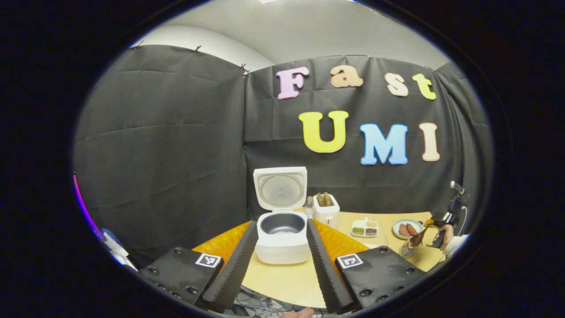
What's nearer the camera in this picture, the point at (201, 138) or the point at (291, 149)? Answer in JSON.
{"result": "point at (201, 138)"}
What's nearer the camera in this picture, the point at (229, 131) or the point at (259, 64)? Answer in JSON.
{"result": "point at (229, 131)"}
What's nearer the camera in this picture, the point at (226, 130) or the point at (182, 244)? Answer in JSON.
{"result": "point at (182, 244)"}
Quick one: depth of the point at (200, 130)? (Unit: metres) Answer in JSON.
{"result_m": 0.838}
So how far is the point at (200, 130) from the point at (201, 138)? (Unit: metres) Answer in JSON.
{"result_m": 0.068}
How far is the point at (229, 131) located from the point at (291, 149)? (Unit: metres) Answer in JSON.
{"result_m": 0.536}
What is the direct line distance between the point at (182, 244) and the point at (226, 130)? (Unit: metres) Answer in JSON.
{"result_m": 1.044}
